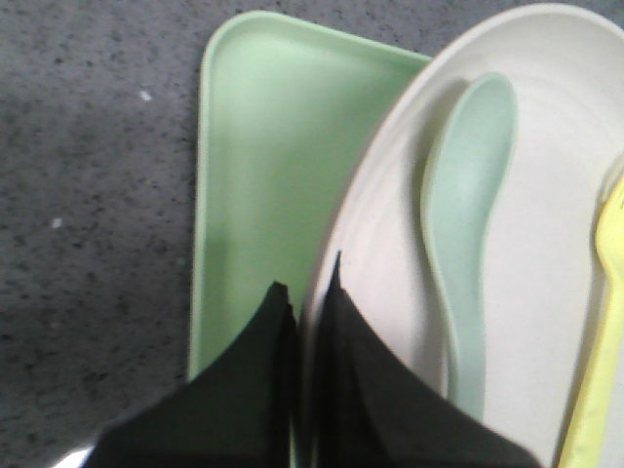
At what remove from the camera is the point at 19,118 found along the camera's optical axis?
0.169 m

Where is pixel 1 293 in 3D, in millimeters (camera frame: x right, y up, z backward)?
(-101, -27, -157)

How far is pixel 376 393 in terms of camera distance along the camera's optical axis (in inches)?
2.80

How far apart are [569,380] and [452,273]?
0.270 ft

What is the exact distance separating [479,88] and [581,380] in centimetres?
13.2

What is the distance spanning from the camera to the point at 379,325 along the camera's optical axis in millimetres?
149

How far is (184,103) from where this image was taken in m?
0.200

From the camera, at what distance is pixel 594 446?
0.637ft

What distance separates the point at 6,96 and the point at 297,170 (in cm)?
11.4

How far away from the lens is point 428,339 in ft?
0.529

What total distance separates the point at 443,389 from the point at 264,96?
0.142 metres

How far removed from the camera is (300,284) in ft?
0.686

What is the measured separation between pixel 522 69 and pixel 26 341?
0.193m

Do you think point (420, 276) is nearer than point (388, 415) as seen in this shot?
No

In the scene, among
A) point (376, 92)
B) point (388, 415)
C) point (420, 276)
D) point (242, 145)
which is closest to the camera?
point (388, 415)

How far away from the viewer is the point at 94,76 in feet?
0.603

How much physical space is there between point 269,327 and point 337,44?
0.586 ft

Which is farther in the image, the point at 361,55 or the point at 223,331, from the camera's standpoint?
the point at 361,55

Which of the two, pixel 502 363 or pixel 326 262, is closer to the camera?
pixel 326 262

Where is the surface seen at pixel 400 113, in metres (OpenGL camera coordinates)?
(0.022, 0.025, -0.121)

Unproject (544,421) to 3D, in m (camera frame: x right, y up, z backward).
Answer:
(0.091, -0.082, -0.189)

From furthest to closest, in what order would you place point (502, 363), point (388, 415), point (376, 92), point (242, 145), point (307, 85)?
point (376, 92) → point (307, 85) → point (242, 145) → point (502, 363) → point (388, 415)

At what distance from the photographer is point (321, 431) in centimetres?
9.9
